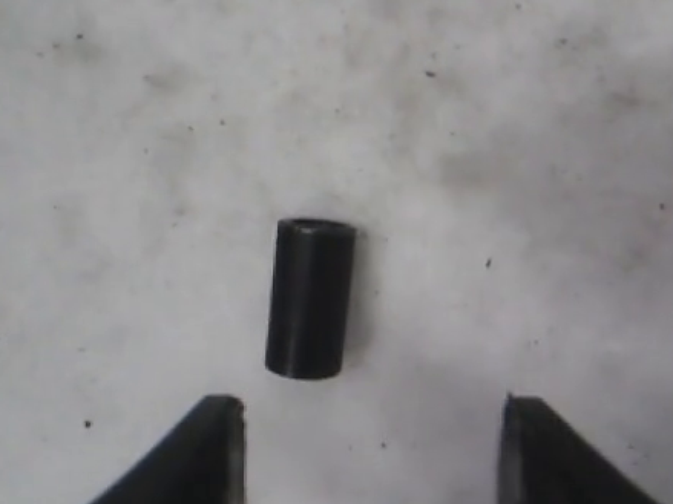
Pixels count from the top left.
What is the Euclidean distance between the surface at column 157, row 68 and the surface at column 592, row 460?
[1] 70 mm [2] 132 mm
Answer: 2
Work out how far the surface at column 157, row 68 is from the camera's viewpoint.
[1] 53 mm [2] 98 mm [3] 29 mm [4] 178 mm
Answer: 4
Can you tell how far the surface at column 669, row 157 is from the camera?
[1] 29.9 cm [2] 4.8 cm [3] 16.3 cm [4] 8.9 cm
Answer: 3
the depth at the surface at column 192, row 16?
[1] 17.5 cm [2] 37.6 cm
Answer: 1
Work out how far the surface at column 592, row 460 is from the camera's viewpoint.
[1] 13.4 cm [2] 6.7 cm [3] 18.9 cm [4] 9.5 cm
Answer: 4
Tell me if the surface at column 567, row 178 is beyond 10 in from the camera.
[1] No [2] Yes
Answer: 1
